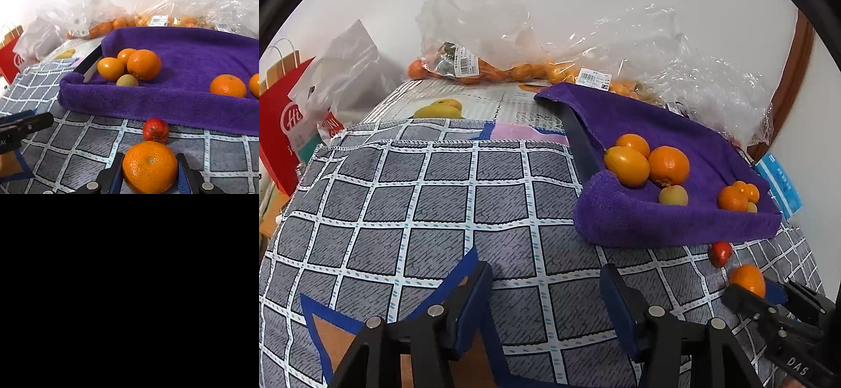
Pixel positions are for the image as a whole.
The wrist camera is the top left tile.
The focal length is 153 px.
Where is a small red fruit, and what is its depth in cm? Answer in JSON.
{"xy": [155, 130], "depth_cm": 12.9}
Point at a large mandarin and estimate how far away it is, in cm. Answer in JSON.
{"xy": [150, 168], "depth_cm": 9.5}
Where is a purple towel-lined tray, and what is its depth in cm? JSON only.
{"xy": [196, 113], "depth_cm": 13.5}
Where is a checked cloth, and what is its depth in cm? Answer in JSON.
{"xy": [88, 142], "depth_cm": 14.5}
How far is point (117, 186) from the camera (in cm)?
8.8
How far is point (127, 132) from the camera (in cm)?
15.2
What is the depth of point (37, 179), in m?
0.116
